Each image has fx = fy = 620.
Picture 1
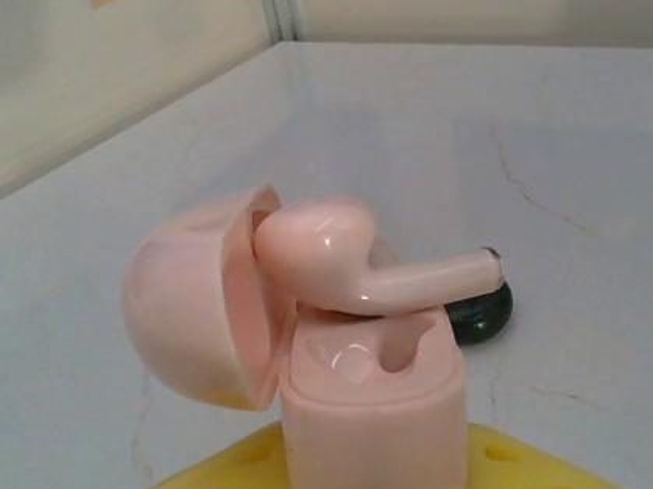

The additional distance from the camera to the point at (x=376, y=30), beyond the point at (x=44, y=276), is 34.8 centimeters.
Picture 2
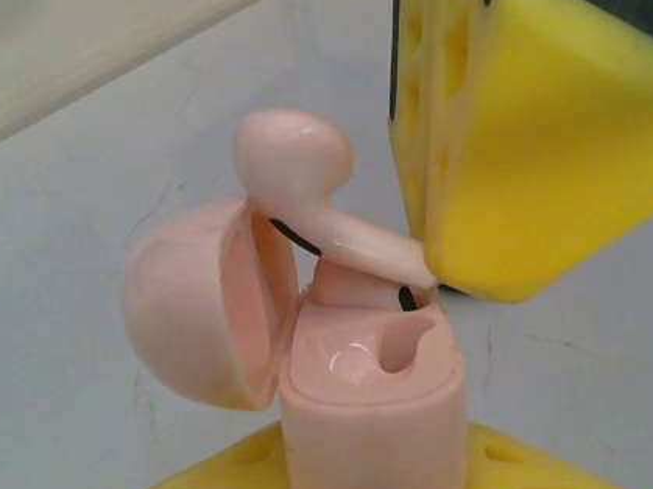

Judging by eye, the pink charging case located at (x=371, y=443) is 5.9 centimeters from the camera.
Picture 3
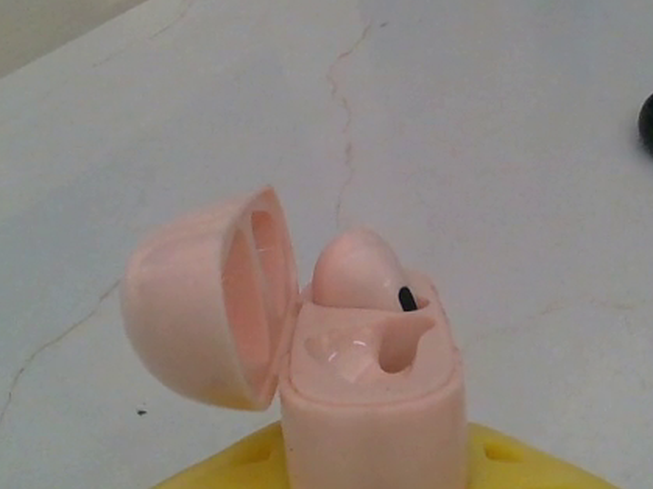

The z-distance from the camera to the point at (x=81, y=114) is 42.3 centimeters.
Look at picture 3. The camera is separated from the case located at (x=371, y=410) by 5.8 centimeters.
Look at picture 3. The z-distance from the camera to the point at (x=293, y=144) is 34.4 centimeters.
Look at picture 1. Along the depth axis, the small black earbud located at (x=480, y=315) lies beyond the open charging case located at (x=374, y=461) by 23.2 centimeters.
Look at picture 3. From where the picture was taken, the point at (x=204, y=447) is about 23.1 centimeters away.
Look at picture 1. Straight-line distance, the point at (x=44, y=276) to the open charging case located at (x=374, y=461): 42.6 centimeters.
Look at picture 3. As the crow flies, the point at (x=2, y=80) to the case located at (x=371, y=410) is 51.9 centimeters.
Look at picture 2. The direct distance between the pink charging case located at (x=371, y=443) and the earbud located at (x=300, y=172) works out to 3.2 centimeters.
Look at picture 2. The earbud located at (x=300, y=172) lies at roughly 7.4 centimeters from the camera.
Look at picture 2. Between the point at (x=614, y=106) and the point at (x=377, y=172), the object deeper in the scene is the point at (x=377, y=172).
